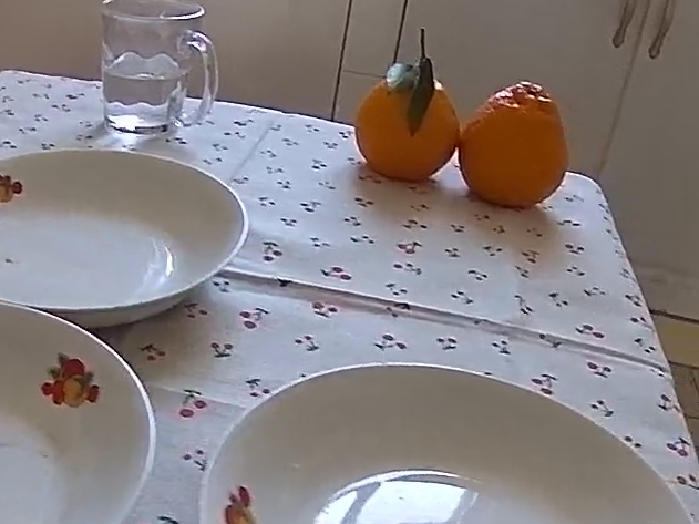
- With columns numbered from the left edge, is the column shift that would bring the orange @ (x=511, y=142) to the centre positive or negative?
- Negative.
- With the gripper at the image centre, which of its sides is more likely to bump the large plate @ (x=93, y=237), right or left?
- Left.
